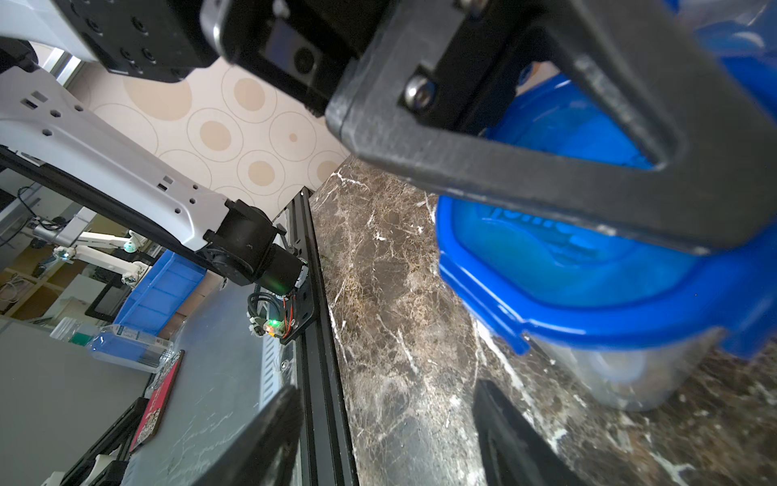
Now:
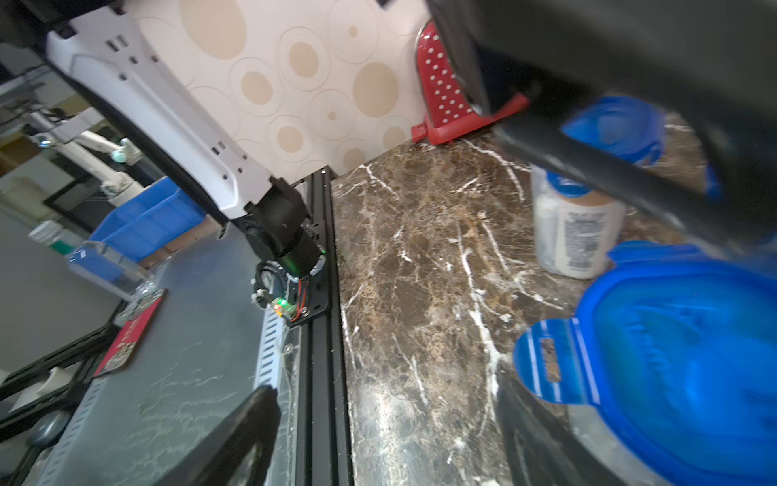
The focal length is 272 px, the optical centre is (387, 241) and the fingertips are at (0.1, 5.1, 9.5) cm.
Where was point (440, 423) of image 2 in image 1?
[433, 387]
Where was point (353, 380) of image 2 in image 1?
[346, 374]
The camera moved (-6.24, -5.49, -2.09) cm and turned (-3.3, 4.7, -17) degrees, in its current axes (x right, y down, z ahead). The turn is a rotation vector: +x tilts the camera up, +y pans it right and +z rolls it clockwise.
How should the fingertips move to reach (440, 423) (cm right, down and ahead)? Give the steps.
Same point in image 1: (433, 387)
Lens distortion: small
Corrected for the turn = (433, 387) rotated by (3.3, -4.7, 17) degrees = (369, 371)
Parallax in x = 369 - 440 = -71 px
Pixels from centre = 369 - 387 = -18 px
Depth = (focal length · move right - pixels from centre · move ahead) / parallax = (272 · (-6.24) - (-18) · (-2.09)) / (-71) = (-1697.28 - 37.62) / (-71) = -1734.9 / (-71) = 24.4 cm
Right of the camera ≈ 4.8 cm
Down from the camera ≈ 15.2 cm
From the fingertips = (right, down, depth) - fingertips = (4.8, 15.2, 24.4) - (0.1, 5.1, 9.5) = (4.7, 10.1, 14.9) cm
Would closing now pinch that exact spot? no
